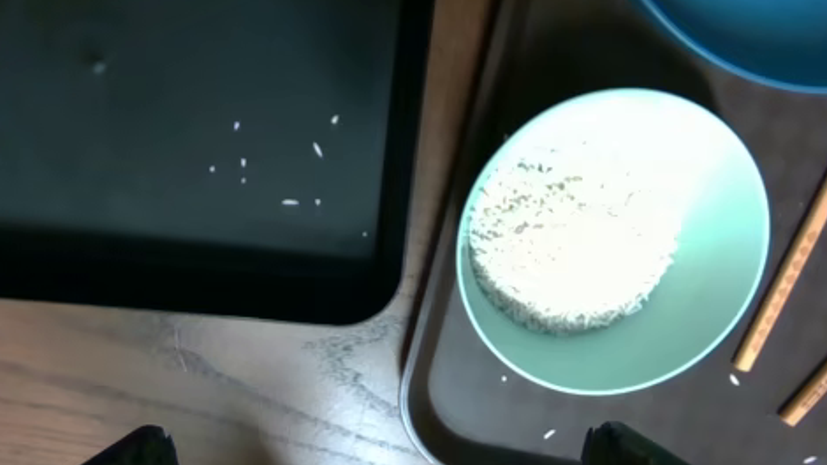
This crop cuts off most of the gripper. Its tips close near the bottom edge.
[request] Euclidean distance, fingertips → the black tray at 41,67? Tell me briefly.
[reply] Around 22.7 cm to the black tray at 41,67.
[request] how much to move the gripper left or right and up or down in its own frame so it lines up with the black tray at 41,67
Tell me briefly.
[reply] You'd move 13.9 cm left and 3.8 cm up.
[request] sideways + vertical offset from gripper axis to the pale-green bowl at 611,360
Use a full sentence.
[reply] It's 10.3 cm right and 7.8 cm down in the gripper's frame.
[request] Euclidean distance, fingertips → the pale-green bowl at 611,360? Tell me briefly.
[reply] Around 18.4 cm to the pale-green bowl at 611,360.
